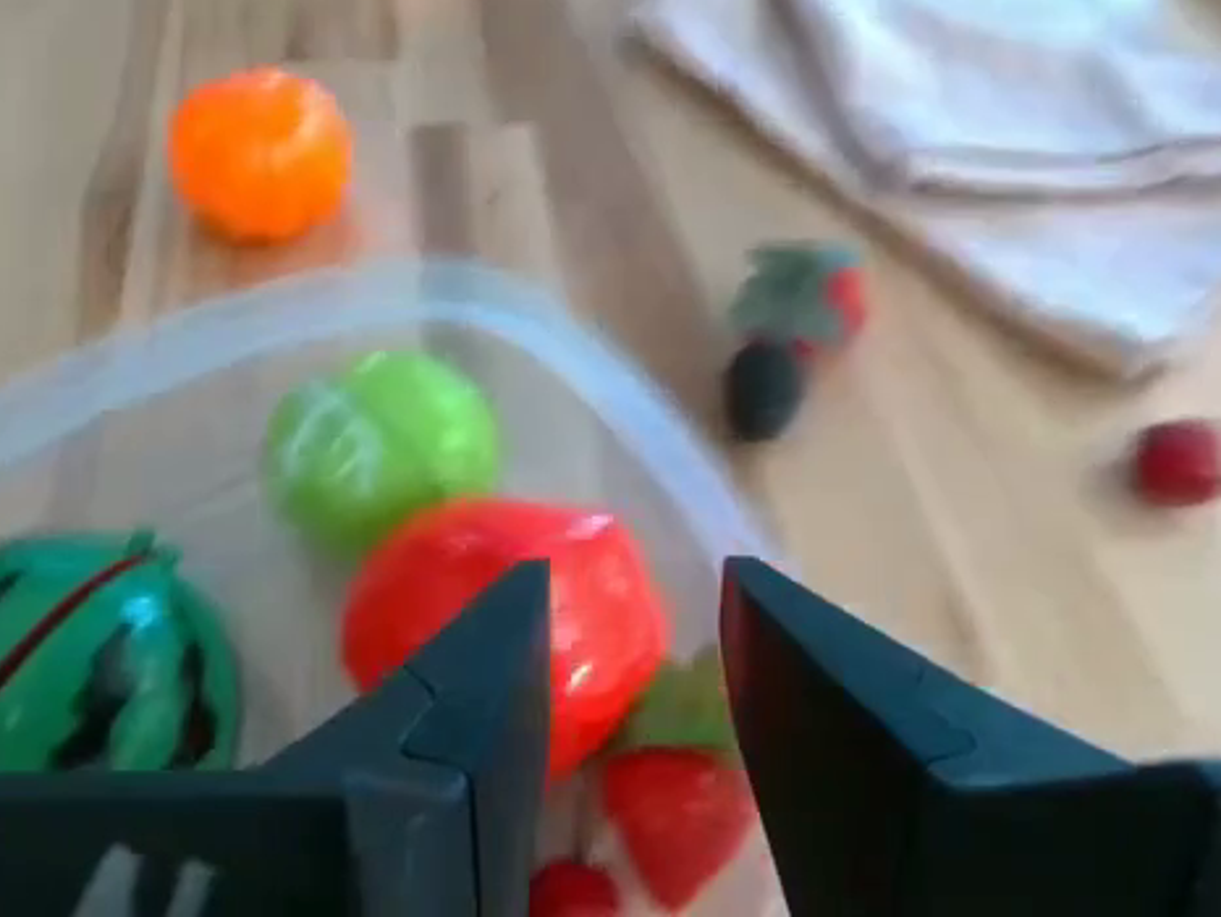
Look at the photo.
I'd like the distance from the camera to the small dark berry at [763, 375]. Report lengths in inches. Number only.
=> 9.0
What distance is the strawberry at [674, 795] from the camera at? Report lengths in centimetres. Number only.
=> 15.3
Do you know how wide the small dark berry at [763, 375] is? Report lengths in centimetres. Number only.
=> 2.0
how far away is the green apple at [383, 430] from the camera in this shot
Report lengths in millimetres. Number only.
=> 174
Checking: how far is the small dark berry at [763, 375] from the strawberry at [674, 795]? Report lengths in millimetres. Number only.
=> 116
